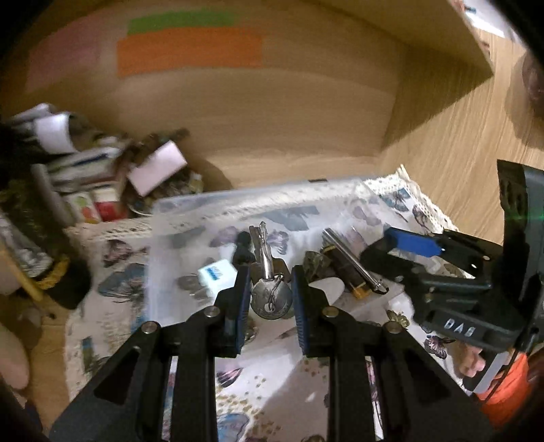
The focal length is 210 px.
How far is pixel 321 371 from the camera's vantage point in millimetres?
149

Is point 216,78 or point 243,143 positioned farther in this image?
point 243,143

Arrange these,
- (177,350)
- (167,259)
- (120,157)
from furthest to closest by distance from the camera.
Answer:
(167,259)
(120,157)
(177,350)

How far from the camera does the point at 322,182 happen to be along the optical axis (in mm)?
385

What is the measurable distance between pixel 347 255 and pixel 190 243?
0.194m

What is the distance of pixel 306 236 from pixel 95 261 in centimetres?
28.7

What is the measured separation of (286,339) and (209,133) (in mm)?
291

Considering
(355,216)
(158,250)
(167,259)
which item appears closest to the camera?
(158,250)

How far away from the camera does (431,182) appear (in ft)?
1.075

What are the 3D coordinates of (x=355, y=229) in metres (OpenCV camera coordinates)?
(0.127, 0.015, 0.301)

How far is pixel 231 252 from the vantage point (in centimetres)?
24.4

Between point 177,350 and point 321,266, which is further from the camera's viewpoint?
point 321,266

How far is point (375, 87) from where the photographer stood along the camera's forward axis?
324 millimetres

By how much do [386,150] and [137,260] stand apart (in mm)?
524

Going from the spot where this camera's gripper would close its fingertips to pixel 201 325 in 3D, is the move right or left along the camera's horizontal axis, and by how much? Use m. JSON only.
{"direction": "left", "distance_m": 0.027}

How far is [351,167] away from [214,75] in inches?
13.63

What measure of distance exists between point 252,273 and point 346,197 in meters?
0.285

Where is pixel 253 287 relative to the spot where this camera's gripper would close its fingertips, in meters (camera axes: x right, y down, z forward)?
(-0.011, 0.006, -0.008)

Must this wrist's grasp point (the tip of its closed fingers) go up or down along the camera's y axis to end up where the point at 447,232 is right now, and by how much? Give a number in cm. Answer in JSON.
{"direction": "up", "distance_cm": 2.3}

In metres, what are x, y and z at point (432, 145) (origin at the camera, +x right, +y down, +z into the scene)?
(0.318, -0.148, 0.304)

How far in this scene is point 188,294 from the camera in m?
0.194

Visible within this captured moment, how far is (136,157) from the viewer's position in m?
0.203

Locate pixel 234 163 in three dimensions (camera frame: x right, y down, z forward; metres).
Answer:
(-0.065, -0.095, 0.340)

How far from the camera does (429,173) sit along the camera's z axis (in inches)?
12.93

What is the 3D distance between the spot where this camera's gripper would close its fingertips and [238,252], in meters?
0.102

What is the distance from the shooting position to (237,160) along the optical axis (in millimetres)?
339

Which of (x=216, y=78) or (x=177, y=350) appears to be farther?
(x=216, y=78)
